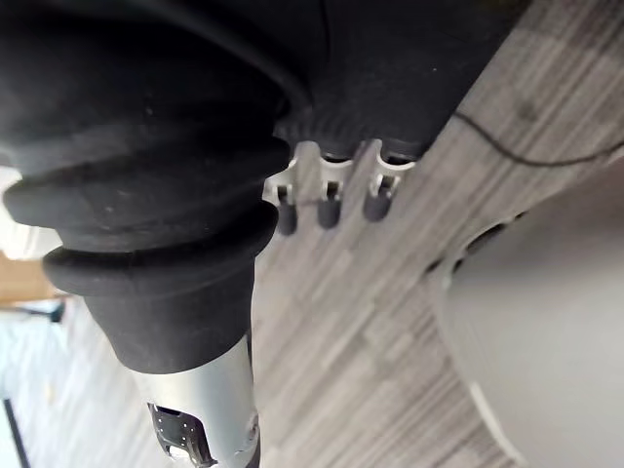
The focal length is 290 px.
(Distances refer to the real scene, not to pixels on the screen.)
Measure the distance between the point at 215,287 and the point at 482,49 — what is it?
7.7 cm

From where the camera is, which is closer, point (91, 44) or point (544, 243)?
point (91, 44)

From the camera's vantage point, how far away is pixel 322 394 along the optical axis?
745 mm

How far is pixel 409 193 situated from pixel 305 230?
263mm

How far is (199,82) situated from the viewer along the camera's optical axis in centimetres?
5.5

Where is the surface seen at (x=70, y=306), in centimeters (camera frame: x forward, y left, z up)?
(159.2, 126.8, -32.9)

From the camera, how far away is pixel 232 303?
0.244 feet

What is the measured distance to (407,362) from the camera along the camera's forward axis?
625 mm

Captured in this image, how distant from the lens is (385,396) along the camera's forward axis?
655mm

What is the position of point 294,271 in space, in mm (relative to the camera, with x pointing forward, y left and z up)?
(771, 26, -67)

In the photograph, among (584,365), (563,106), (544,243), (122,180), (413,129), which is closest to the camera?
(122,180)

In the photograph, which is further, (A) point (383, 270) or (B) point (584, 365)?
(A) point (383, 270)

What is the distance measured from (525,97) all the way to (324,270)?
19.92 inches

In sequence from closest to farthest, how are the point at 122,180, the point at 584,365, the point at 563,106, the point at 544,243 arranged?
the point at 122,180
the point at 584,365
the point at 544,243
the point at 563,106

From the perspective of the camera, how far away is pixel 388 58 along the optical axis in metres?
0.061

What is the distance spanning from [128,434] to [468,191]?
160.6 centimetres

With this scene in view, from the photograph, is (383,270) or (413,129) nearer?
(413,129)

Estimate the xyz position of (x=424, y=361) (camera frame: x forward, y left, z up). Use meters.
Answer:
(0.606, -0.245, -0.237)

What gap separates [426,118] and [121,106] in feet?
0.251

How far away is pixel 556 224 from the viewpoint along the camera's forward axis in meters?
0.176

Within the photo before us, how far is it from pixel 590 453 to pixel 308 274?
2.057ft

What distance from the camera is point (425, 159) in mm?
589

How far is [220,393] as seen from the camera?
135 millimetres
